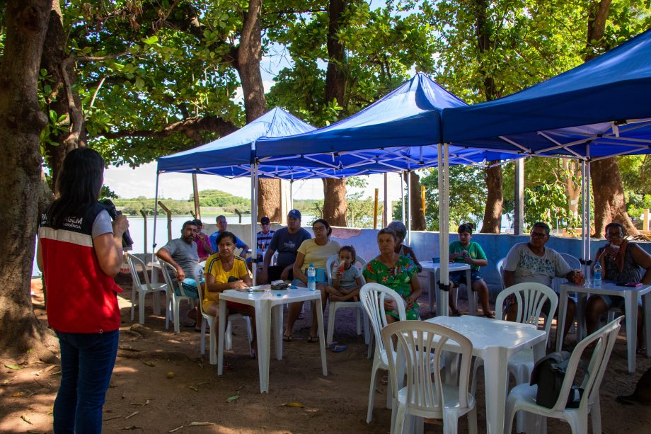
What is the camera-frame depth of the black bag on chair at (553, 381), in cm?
268.8
